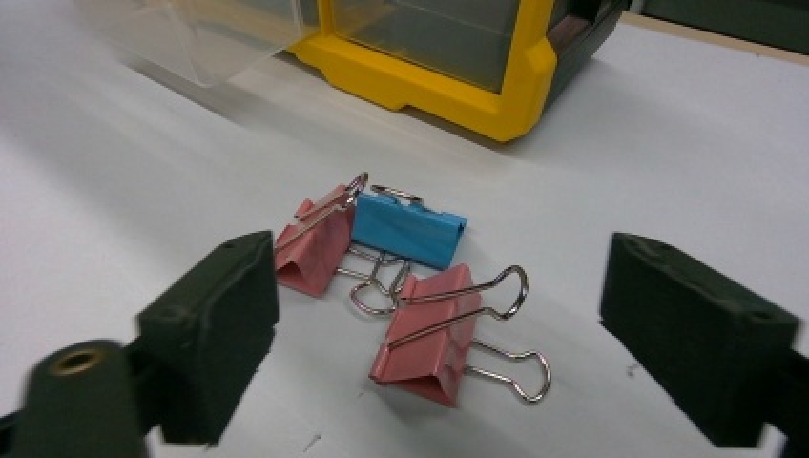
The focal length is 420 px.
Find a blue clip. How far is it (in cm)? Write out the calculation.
Location: (409, 229)
Endpoints: (356, 209), (459, 244)
Span in pixels = √((459 - 356)² + (244 - 209)²) = 109 px
True span ≈ 4.2 cm
Depth = focal length × true span / span in pixels = 420 × 4.2 / 109 = 16.2 cm
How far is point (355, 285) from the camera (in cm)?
15.8
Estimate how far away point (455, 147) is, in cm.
22.0
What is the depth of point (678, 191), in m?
0.200
